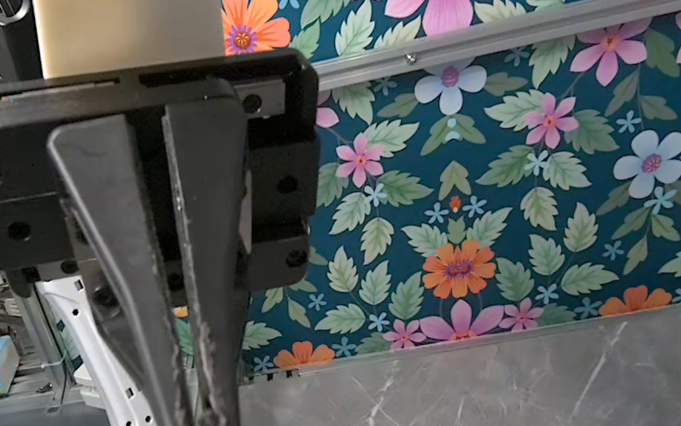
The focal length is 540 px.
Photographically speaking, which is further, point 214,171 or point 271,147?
point 271,147

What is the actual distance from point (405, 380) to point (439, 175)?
0.267 metres

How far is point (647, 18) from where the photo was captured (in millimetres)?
748

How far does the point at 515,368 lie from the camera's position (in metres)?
0.758

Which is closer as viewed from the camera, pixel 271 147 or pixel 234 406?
pixel 234 406

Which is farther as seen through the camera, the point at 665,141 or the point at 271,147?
the point at 665,141

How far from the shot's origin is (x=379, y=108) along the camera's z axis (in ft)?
2.435

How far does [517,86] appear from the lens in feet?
2.487

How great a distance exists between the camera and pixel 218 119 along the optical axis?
13.6 cm

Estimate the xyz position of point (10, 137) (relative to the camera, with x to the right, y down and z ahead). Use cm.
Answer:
(-8.4, -1.8, 12.3)

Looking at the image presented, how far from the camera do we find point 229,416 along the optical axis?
10.1 cm

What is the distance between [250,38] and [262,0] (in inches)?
1.73

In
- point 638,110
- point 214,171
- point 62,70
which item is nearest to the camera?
point 214,171

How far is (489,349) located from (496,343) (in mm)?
17

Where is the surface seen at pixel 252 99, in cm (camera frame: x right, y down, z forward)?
(-2.8, -3.2, 16.4)

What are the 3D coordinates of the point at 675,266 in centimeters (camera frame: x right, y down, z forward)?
(46.6, 7.6, 89.2)

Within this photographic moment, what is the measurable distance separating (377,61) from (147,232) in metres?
0.612

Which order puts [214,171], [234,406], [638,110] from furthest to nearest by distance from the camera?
1. [638,110]
2. [214,171]
3. [234,406]

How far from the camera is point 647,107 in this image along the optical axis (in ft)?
2.597

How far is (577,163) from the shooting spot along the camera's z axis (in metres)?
0.809

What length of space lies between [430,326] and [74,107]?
798mm

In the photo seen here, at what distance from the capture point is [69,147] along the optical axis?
0.399 feet

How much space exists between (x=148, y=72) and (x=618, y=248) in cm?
84.2
